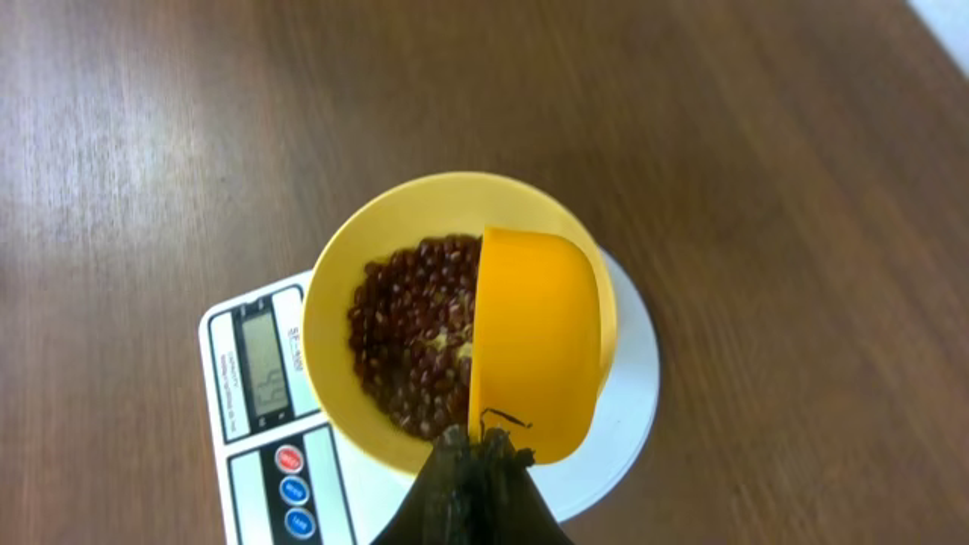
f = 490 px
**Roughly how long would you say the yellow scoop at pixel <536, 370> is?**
5.1 cm.

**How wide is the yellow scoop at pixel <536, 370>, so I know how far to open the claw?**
3.0 cm.

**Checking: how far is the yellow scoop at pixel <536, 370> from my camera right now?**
10.9 cm.

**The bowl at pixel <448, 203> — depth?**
21.7 cm.

